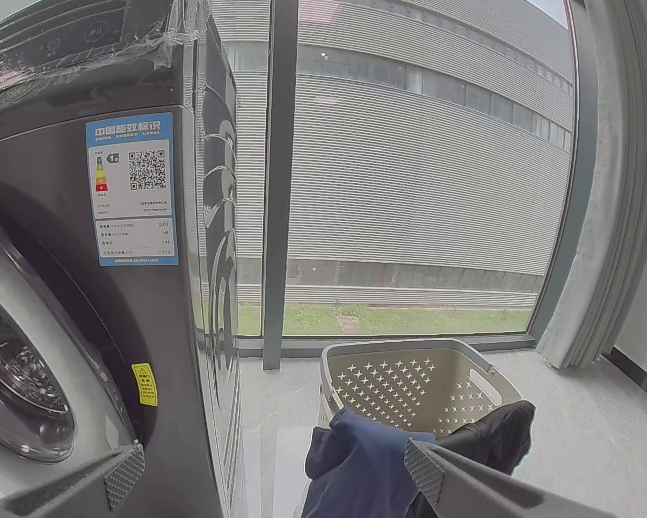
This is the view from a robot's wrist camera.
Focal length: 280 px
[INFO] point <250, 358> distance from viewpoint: 102 centimeters
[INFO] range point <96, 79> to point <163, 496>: 49 centimeters
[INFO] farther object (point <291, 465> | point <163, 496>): Point <291, 465>
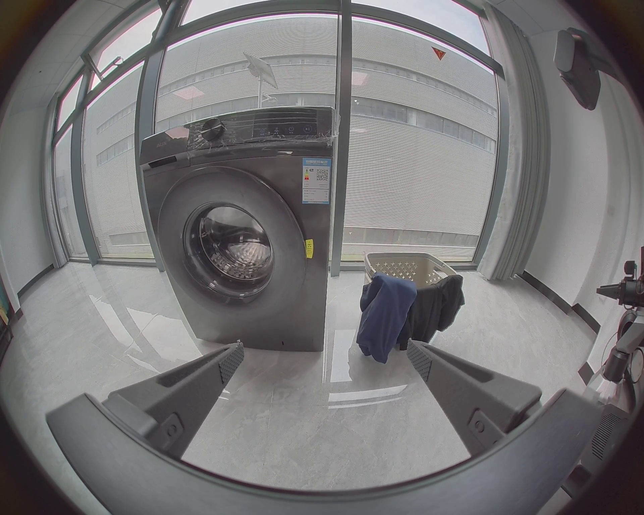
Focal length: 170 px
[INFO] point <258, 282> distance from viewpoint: 53 centimeters
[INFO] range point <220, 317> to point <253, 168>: 53 centimeters
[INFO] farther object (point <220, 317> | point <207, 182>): Point <220, 317>
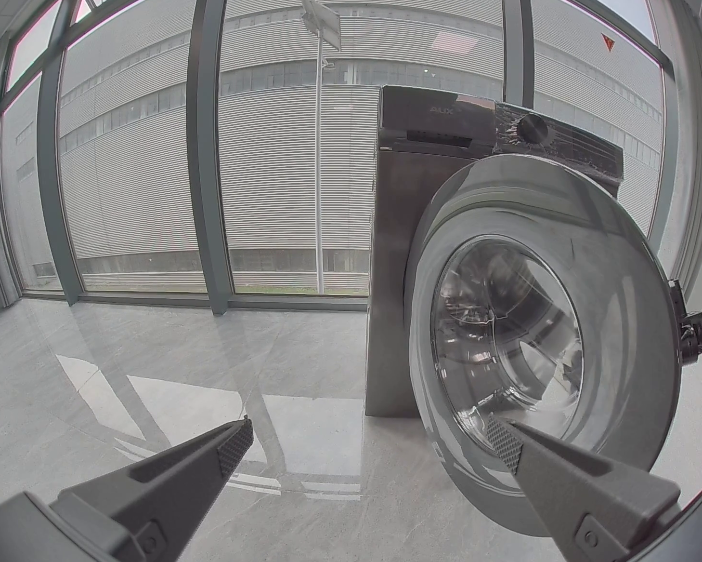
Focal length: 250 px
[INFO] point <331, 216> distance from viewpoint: 122 centimeters
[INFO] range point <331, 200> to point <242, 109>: 63 centimeters
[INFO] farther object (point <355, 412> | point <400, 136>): Point <355, 412>
